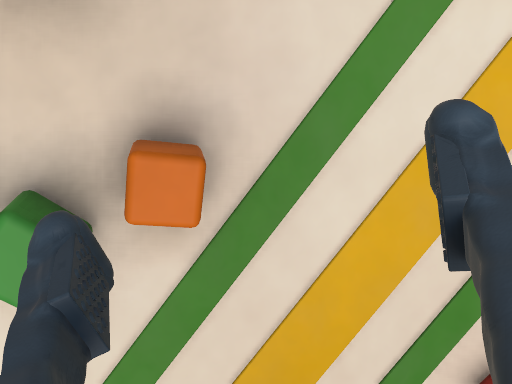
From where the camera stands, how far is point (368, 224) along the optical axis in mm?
300

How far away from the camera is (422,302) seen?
33.2 centimetres

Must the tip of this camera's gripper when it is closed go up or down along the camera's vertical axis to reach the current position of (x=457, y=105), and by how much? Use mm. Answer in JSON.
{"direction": "up", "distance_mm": 23}

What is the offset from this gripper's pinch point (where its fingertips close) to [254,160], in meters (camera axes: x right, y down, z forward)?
(-0.001, -0.021, 0.140)

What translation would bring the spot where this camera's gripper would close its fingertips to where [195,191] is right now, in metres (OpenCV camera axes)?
(-0.031, -0.002, 0.097)

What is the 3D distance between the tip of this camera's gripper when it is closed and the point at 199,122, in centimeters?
13.7

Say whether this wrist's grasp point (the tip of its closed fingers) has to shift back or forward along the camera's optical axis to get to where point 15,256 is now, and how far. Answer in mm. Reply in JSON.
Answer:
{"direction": "forward", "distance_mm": 83}

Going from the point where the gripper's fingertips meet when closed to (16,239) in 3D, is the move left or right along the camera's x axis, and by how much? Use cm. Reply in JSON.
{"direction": "left", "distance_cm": 11.6}

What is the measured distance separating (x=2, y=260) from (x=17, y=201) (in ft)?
0.101

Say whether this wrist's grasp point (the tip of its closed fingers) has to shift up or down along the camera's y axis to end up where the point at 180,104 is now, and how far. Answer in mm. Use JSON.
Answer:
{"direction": "up", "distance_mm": 52}

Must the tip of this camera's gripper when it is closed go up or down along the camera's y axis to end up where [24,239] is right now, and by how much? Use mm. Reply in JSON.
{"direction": "down", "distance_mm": 22}

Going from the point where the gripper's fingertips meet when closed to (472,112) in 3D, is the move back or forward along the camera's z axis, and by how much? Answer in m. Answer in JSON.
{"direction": "back", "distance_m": 0.025}

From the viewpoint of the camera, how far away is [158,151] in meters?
0.229

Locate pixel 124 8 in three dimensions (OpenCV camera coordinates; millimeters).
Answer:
(-70, -97, 237)

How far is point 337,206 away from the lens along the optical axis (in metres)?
0.295

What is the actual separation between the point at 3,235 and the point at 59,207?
1.63 inches

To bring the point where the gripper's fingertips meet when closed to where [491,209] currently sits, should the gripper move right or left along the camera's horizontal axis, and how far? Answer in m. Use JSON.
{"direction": "right", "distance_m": 0.046}

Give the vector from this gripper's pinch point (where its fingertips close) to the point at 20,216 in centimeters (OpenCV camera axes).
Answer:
(-11.5, 1.1, 8.2)

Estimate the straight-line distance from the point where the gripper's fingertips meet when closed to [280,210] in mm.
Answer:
150
